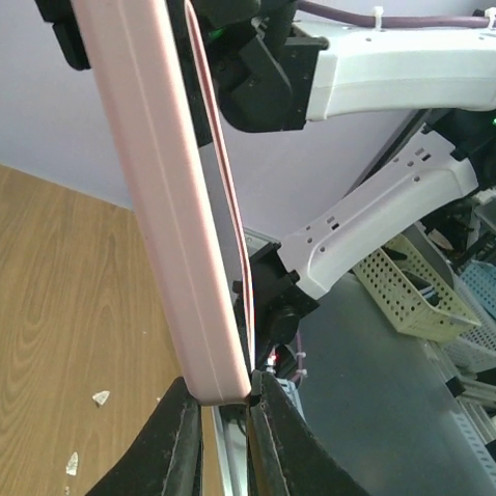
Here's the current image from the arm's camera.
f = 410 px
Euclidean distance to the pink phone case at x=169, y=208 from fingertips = 2 inches
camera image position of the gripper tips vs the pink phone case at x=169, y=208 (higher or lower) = lower
